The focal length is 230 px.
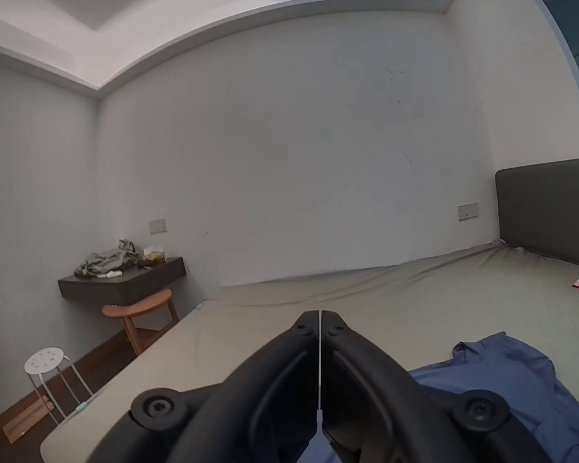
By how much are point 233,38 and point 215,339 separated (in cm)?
192.6

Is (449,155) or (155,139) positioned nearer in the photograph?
(449,155)

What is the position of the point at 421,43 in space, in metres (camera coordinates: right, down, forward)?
(0.905, -1.344, 1.102)

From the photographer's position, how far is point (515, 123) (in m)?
0.823

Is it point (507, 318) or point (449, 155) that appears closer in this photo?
point (507, 318)

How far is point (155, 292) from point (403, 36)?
2.392 m

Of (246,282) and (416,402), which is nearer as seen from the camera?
(416,402)

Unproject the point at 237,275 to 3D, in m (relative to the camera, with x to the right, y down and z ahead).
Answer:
(-0.357, 0.303, 1.558)

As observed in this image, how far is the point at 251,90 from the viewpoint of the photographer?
4.467 feet

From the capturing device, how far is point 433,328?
0.644 meters

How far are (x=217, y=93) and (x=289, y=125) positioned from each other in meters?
0.601

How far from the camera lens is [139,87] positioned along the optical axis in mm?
1511

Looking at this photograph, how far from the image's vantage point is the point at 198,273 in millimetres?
1612

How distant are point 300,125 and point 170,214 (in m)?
1.108

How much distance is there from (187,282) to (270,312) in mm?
886

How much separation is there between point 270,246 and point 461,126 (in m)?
1.519

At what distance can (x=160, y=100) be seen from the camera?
1.489m

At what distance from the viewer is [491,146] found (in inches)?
44.21

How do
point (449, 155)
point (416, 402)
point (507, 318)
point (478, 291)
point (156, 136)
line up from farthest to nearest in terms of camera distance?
1. point (156, 136)
2. point (449, 155)
3. point (478, 291)
4. point (507, 318)
5. point (416, 402)

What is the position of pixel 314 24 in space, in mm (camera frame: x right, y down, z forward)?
(125, -1473, 1215)

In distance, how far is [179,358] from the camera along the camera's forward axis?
755 millimetres

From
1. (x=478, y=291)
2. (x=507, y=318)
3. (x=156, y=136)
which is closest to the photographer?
(x=507, y=318)

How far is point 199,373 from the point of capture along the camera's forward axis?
26.21 inches
